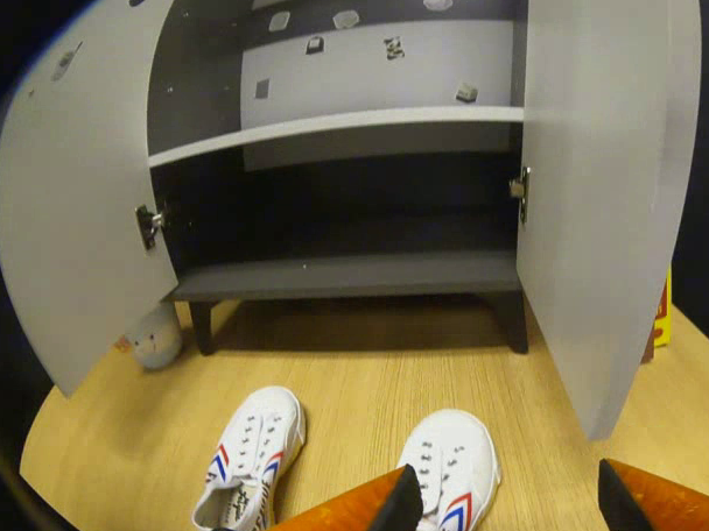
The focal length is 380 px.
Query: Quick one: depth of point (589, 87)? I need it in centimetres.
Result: about 15.0 cm
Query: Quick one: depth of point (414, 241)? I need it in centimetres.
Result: about 49.9 cm
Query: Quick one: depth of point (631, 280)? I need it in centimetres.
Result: about 11.8 cm
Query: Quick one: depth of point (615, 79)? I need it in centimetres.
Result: about 11.9 cm
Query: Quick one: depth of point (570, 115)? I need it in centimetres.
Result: about 18.4 cm
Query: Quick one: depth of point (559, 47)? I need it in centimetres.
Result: about 19.0 cm
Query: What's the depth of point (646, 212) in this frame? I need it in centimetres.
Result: about 10.5 cm
